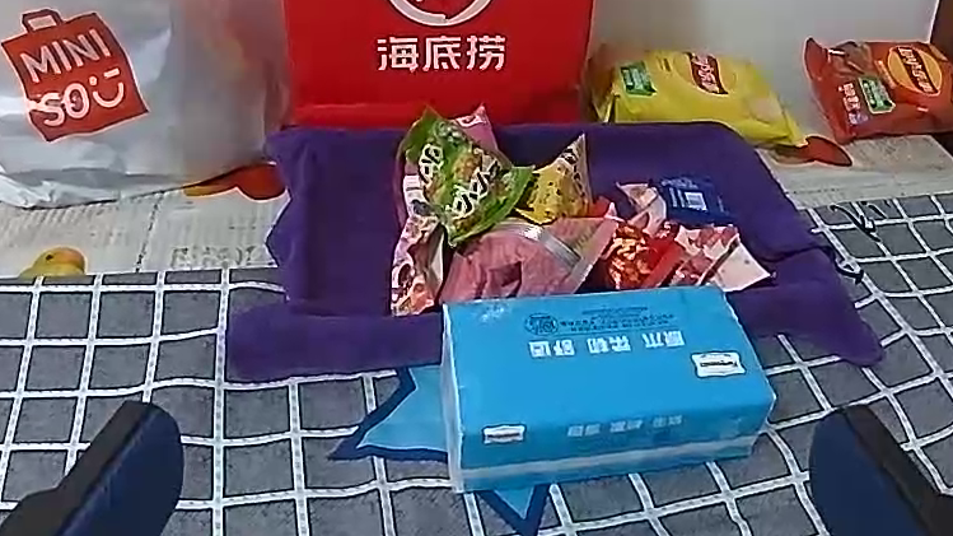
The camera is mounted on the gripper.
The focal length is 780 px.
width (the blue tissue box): 9.3 centimeters
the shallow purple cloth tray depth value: 50.5 centimeters
